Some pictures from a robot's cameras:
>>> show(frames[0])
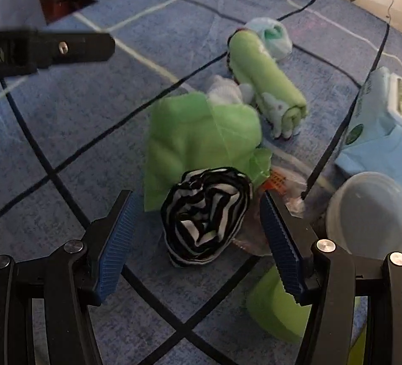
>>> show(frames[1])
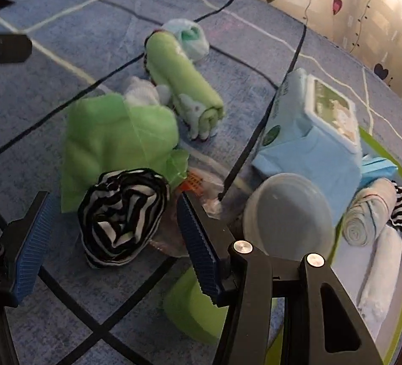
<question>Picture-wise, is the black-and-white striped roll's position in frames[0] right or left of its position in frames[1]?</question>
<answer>right</answer>
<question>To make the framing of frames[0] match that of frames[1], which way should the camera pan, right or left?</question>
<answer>right</answer>
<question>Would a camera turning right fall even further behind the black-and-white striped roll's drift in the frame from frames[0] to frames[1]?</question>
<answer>yes</answer>
